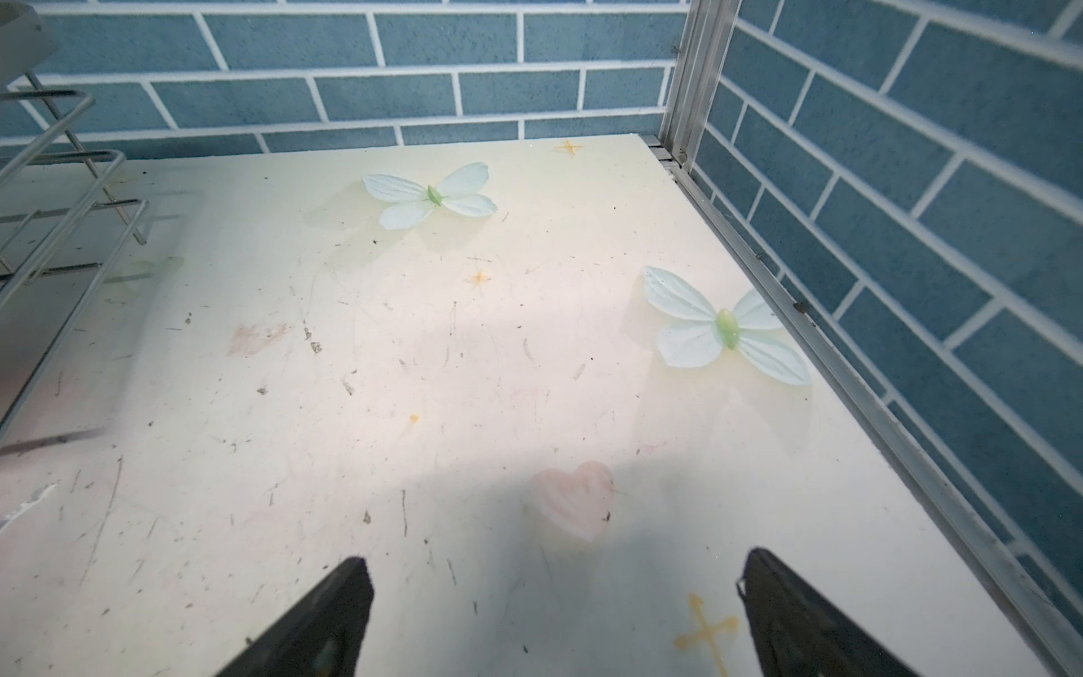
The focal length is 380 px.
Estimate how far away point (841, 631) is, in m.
0.067
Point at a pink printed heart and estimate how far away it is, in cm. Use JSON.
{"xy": [577, 504], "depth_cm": 16.8}
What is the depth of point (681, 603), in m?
0.147
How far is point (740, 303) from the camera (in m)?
0.251
